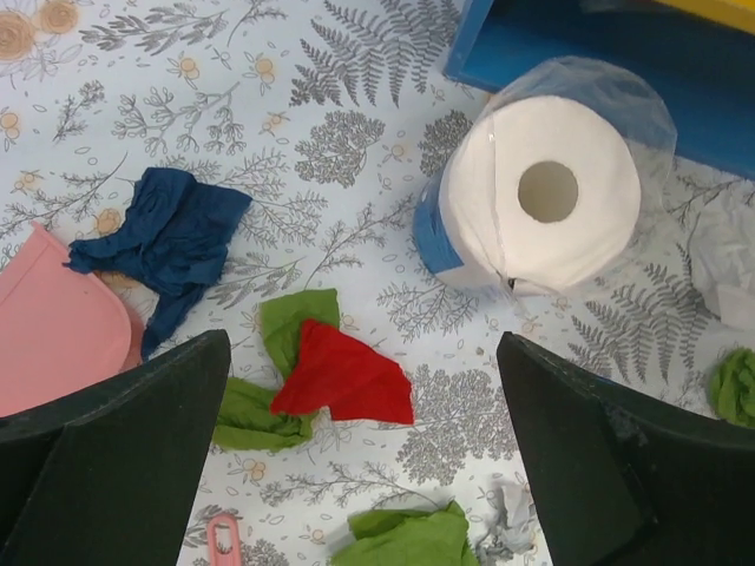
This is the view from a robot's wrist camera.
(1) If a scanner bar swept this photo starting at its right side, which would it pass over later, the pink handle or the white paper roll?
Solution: the pink handle
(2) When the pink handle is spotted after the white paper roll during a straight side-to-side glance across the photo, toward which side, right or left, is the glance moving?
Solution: left
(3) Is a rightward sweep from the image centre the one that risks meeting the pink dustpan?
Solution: no
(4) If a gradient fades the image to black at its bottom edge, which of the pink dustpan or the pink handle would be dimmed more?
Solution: the pink handle
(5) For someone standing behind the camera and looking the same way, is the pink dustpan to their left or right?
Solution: left
